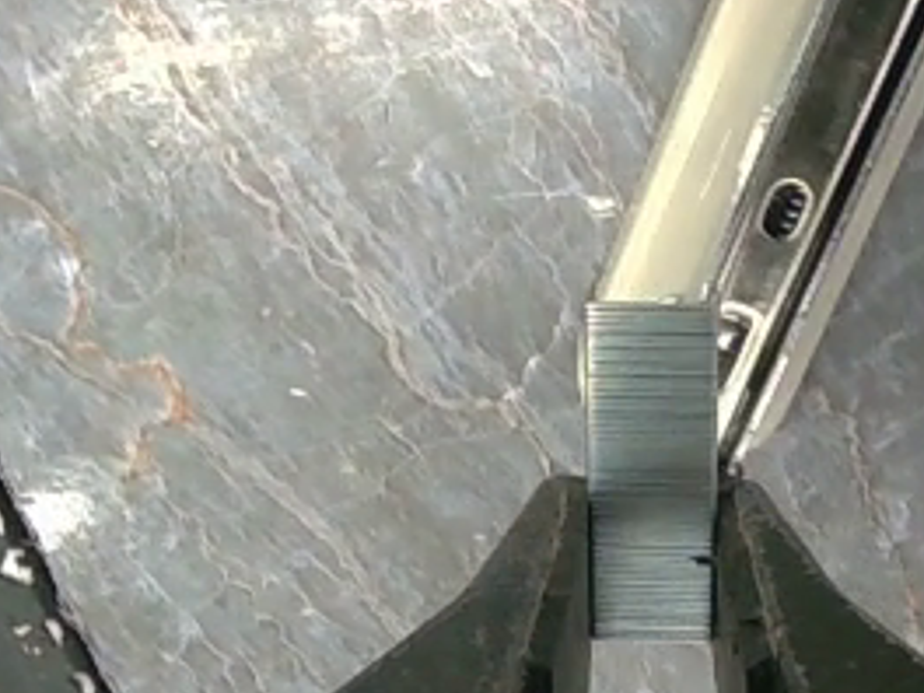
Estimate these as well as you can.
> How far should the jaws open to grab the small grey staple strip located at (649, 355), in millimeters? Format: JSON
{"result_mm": 12}
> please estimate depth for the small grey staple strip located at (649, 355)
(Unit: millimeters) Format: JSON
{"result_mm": 131}
